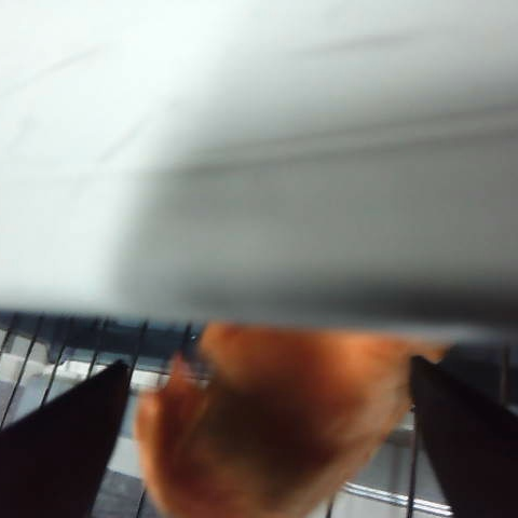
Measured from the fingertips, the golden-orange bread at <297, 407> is 1 cm away.
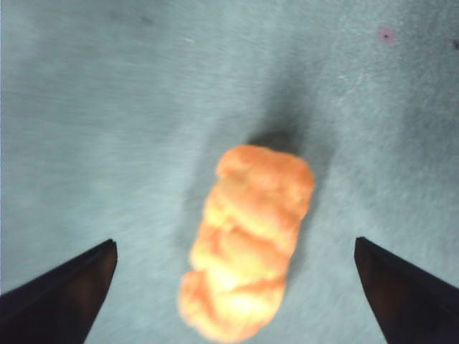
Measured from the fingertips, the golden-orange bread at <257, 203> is 4 cm away.
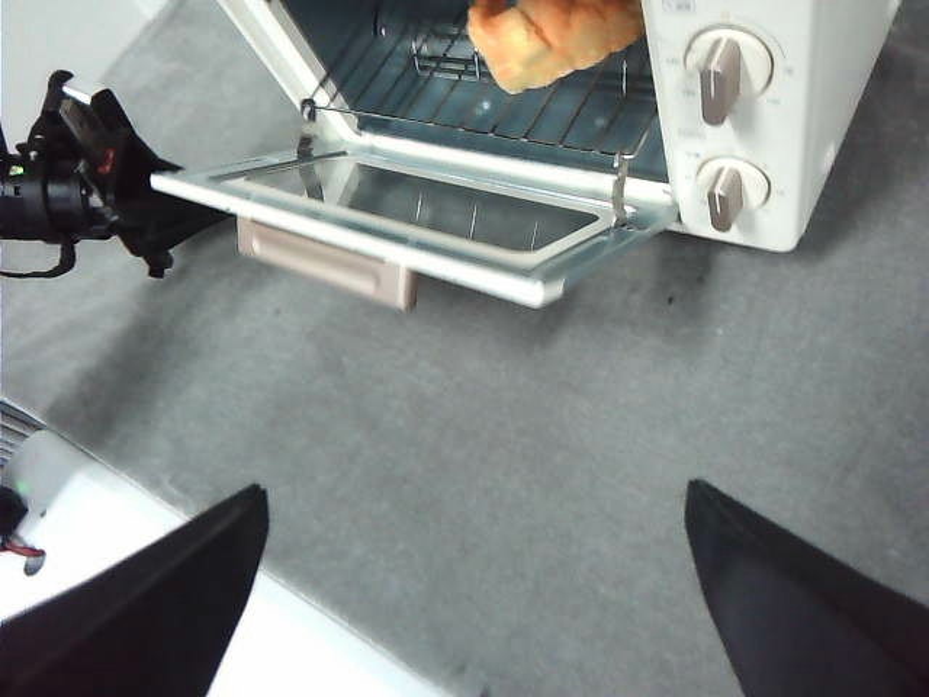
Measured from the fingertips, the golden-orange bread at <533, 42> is 28 cm away.
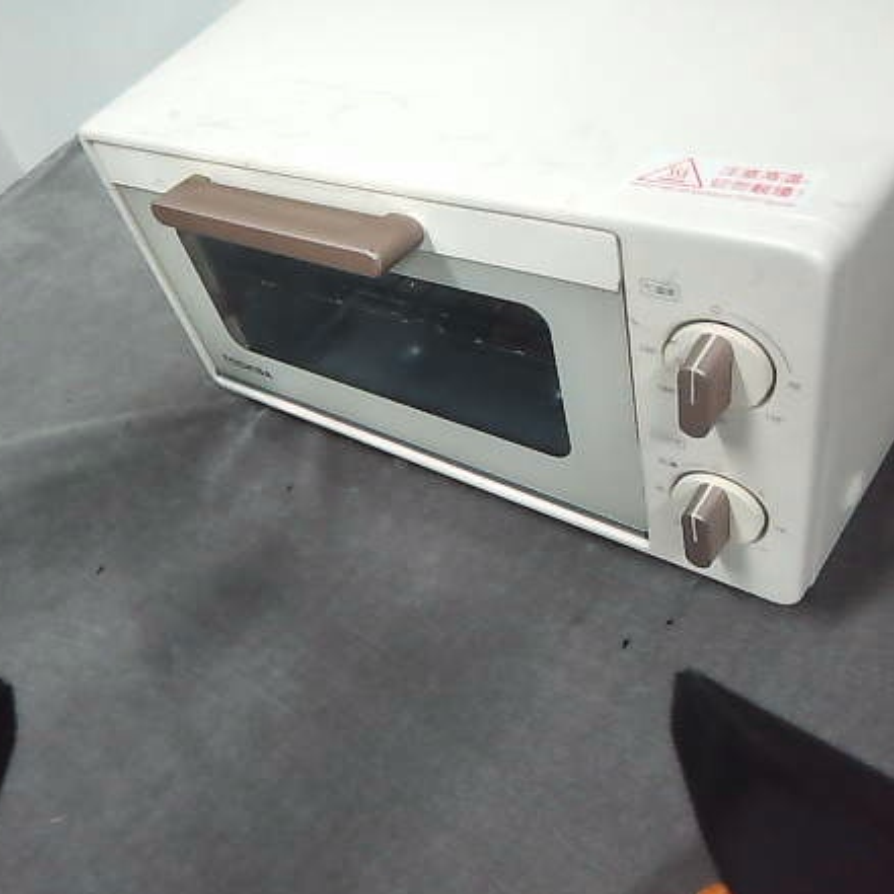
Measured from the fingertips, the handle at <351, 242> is 25 cm away.
